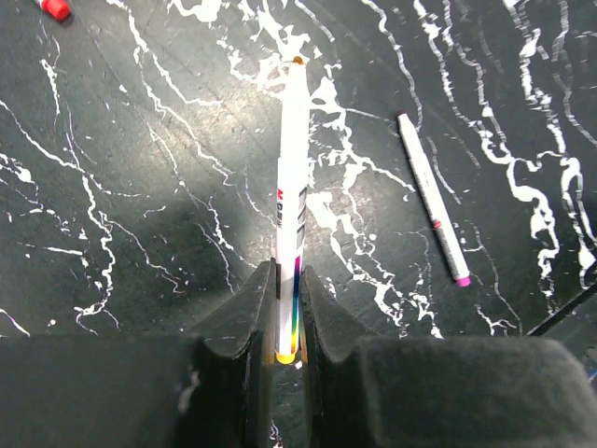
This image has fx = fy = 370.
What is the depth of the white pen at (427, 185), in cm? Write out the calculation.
Physical size ≈ 13.0 cm
Endpoints: (400, 111), (464, 285)
Size in pixels = √((464 - 400)² + (285 - 111)²) = 185 px
Depth = focal length × physical size / size in pixels = 370 × 13.0 / 185 = 26.0 cm
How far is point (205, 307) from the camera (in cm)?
22.3
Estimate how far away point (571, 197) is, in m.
0.287
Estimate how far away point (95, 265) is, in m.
0.205
